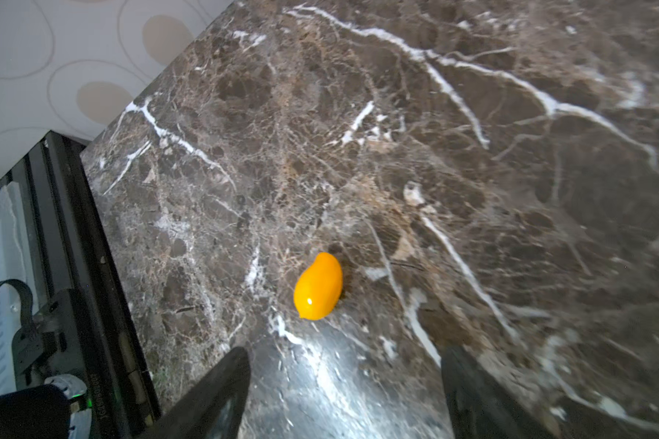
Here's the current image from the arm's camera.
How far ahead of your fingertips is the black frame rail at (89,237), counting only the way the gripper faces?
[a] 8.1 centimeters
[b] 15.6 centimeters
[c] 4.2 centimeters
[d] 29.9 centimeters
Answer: [b] 15.6 centimeters
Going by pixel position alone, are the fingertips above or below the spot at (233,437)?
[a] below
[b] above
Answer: [b] above
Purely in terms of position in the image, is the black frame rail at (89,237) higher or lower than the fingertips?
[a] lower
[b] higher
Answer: [b] higher
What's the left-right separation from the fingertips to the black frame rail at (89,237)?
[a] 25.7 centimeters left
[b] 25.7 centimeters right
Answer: [a] 25.7 centimeters left
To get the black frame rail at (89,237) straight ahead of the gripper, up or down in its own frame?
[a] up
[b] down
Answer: [b] down
